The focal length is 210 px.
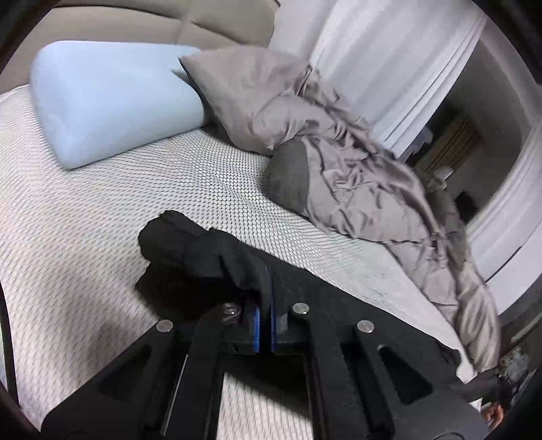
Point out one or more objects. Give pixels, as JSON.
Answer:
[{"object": "black fabric pants", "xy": [189, 250]}]

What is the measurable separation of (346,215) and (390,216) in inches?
7.76

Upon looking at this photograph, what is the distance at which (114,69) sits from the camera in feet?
0.899

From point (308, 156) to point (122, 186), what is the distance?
442 mm

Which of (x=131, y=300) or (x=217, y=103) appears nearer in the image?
(x=131, y=300)

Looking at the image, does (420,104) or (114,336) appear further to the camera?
(420,104)

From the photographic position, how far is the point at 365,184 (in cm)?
63.7

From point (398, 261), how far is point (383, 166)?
362 mm

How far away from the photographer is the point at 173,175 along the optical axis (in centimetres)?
37.4

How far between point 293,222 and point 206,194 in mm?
212

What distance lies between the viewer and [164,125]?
399 millimetres

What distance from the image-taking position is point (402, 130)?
1.612 metres

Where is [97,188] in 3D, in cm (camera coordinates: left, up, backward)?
(26.7, 4.1, -24.8)

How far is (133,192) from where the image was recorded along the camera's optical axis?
0.965 ft

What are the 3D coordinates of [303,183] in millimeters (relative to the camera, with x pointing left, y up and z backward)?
(-87, 72, -483)

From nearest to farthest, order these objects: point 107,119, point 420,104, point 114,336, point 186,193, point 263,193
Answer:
point 114,336 < point 107,119 < point 186,193 < point 263,193 < point 420,104

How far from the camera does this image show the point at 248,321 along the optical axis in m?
0.077

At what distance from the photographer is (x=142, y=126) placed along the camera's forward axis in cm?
33.6
